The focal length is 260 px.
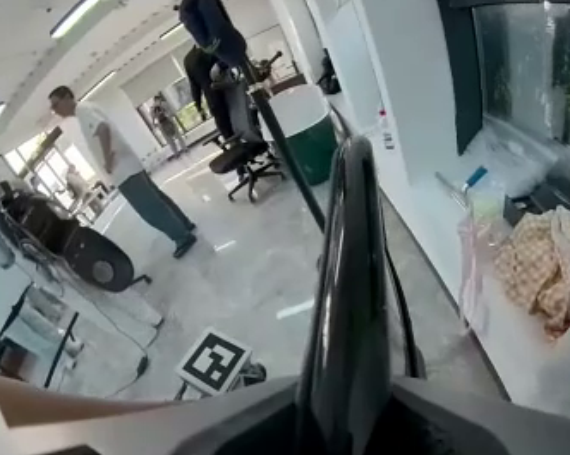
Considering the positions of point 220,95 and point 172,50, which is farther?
point 172,50

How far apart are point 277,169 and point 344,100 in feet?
3.318

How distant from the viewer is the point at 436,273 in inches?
42.92

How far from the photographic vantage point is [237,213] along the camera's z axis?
2587 millimetres

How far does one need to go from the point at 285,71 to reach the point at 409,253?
11.660 feet

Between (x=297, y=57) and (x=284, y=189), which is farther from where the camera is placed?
(x=297, y=57)

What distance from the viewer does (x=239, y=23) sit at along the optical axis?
4299 mm

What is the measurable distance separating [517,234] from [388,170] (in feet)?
2.891

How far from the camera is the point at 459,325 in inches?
33.96

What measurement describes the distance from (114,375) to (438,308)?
2265 mm

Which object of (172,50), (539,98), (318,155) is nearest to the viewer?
(539,98)

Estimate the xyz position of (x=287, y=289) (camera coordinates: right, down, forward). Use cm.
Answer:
(1.0, 36.4, 150.9)

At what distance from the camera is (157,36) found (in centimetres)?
432.2

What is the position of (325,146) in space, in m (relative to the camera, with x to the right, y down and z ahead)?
(0.326, -0.688, 2.141)

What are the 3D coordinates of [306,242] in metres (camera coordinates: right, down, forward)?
(0.143, 0.104, 1.744)

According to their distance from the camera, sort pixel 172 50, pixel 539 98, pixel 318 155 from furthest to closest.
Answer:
pixel 172 50 > pixel 318 155 > pixel 539 98

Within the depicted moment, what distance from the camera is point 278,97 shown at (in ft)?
9.207

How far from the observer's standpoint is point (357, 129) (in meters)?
1.689

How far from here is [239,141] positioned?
2.600m

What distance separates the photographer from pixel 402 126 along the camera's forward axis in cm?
82.6

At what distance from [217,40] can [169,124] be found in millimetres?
5118

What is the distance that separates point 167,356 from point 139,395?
0.328 meters

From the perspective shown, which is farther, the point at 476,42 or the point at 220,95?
the point at 220,95
